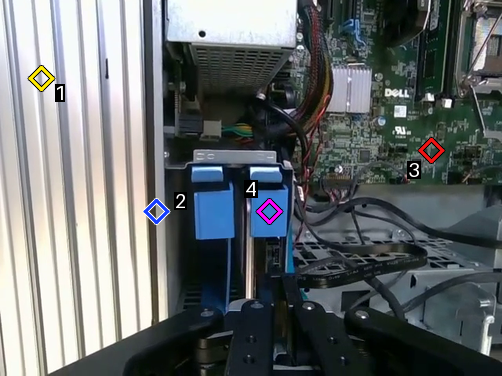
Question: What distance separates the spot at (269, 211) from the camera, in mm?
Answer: 169 mm.

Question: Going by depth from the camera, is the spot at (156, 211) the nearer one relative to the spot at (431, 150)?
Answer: Yes.

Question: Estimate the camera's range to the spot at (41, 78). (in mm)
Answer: 285 mm.

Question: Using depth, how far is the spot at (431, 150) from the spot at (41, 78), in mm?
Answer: 392 mm.

